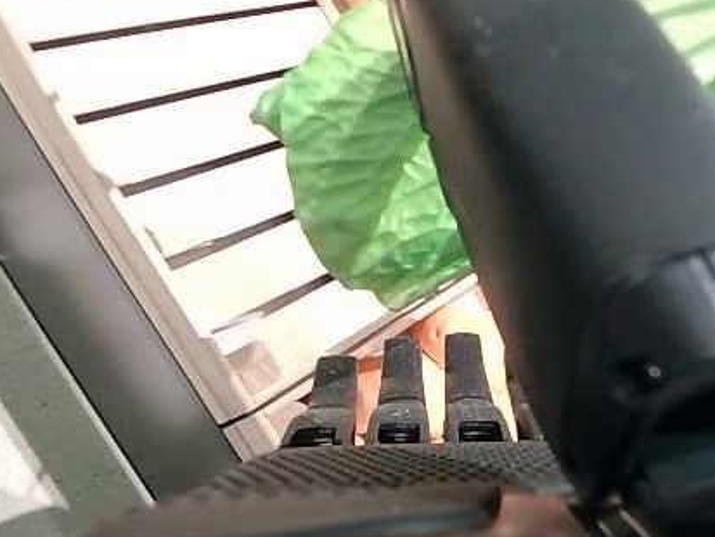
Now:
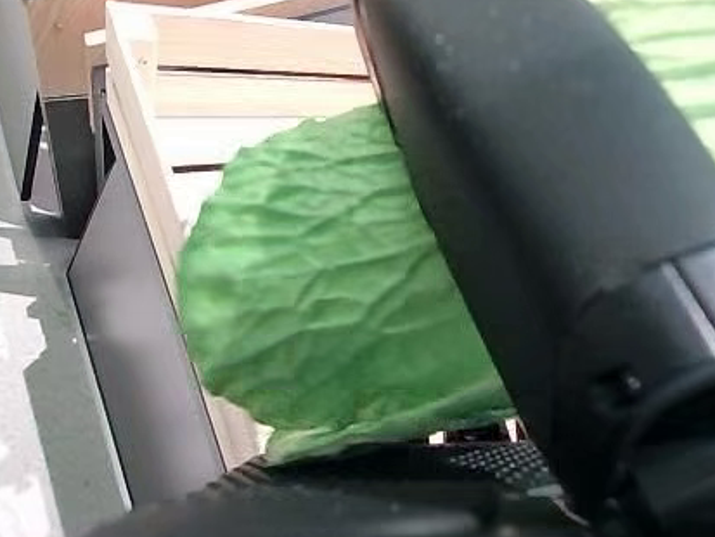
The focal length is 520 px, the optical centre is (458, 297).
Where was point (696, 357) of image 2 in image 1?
moved
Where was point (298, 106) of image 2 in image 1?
out of view
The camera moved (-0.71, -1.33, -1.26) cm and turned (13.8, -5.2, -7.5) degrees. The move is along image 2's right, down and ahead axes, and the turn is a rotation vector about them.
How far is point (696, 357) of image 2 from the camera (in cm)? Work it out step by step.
Same point in image 1: it moved, so can't triangulate
Estimated depth: about 5.2 cm
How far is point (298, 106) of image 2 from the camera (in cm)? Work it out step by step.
Same point in image 1: out of view, so can't triangulate
Estimated depth: about 60.2 cm
